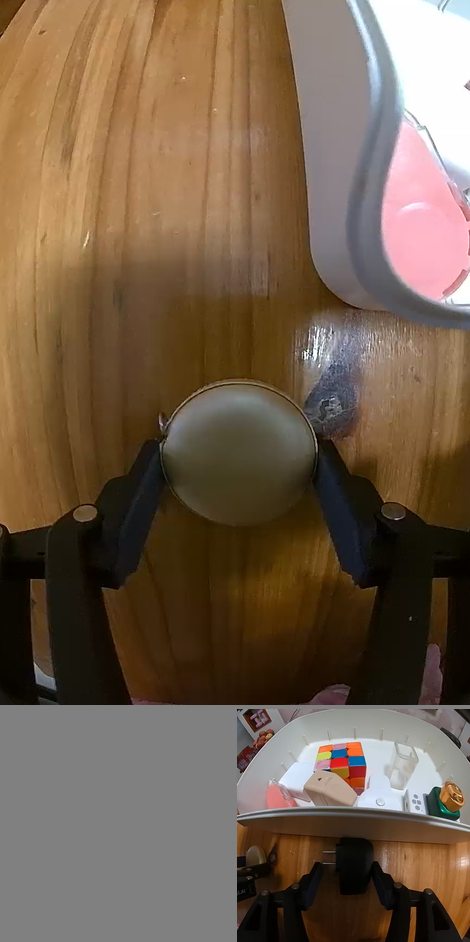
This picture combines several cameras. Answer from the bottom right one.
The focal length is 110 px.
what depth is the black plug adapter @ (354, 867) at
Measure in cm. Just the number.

9.8

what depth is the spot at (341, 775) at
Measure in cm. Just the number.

10.7

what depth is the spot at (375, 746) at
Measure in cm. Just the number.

18.5

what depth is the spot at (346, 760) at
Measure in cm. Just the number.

10.0

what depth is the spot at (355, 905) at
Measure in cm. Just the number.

10.6

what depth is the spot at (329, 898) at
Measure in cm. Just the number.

11.0

